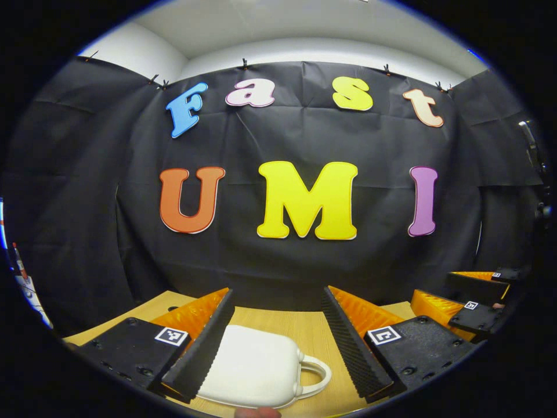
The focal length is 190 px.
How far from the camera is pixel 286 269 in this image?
1.868ft

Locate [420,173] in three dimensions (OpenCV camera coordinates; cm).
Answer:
(52.9, -15.1, 52.3)

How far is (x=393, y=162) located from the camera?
537mm

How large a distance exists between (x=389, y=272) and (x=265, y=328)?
478mm

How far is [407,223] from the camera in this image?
53.6 cm

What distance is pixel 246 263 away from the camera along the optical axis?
58.5 cm

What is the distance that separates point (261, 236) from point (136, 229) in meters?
0.567

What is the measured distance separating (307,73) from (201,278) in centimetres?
102.5

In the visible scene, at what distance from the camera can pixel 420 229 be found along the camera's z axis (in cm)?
52.5

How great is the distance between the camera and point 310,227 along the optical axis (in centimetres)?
55.7

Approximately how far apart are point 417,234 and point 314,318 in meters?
0.503

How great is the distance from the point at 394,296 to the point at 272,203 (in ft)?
2.037

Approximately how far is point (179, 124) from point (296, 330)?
966 millimetres

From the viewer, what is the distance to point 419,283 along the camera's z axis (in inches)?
20.42

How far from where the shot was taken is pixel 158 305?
0.479 metres

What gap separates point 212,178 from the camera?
59.7 centimetres

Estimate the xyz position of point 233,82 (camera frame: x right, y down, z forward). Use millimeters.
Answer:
(-197, -616, 596)

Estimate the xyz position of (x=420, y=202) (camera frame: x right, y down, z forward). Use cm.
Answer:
(52.1, -3.0, 52.6)
